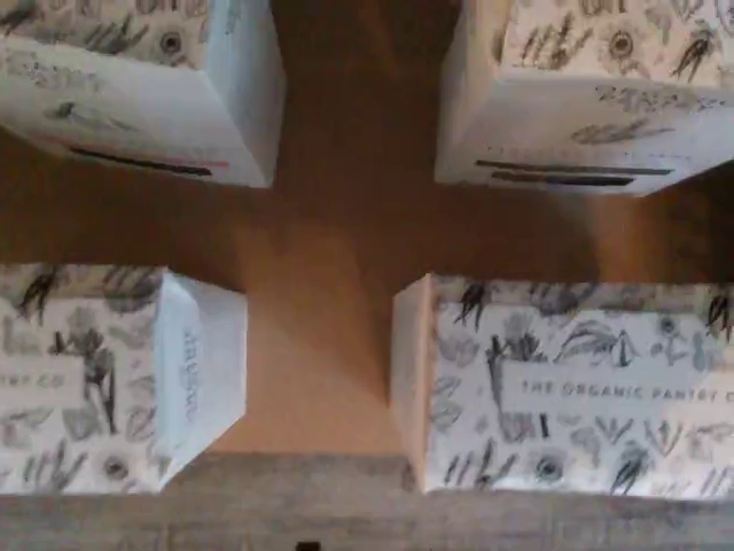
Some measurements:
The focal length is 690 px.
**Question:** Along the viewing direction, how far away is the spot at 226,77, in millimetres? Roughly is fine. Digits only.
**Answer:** 252

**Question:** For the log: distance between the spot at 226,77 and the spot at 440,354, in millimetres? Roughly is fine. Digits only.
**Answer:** 131

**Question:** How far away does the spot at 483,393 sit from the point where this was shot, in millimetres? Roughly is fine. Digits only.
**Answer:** 198

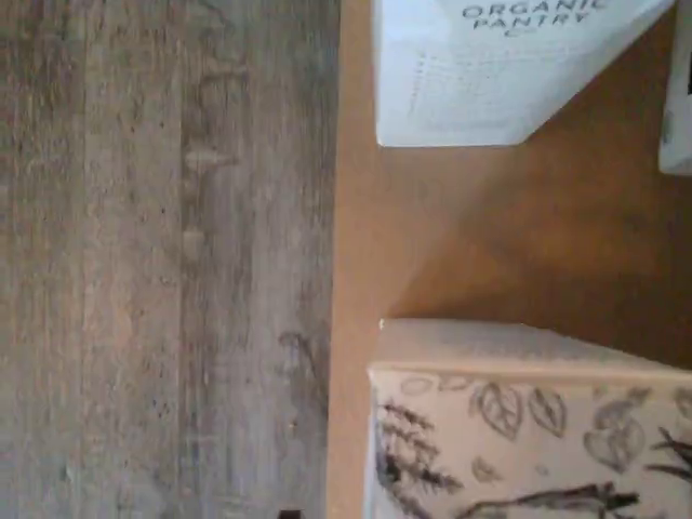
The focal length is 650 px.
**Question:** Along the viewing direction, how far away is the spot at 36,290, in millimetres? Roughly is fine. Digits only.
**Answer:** 375

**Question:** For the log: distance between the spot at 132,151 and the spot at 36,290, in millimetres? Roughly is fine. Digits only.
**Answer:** 96

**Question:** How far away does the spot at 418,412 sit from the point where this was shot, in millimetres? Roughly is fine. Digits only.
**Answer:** 114

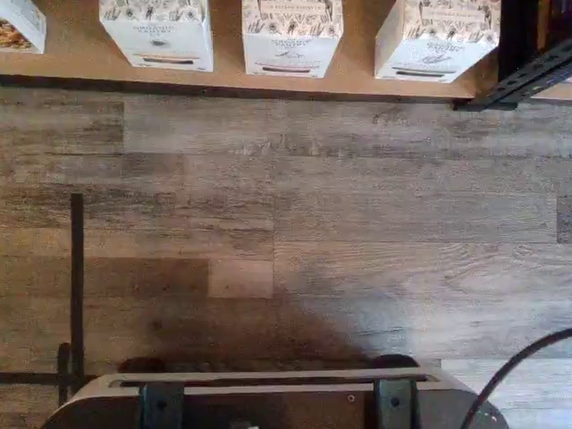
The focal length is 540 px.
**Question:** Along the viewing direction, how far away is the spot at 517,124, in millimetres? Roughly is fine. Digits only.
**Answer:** 931

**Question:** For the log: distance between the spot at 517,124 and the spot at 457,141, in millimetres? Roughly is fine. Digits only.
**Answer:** 110

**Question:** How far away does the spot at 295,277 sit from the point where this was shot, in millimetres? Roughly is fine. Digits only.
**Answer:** 895

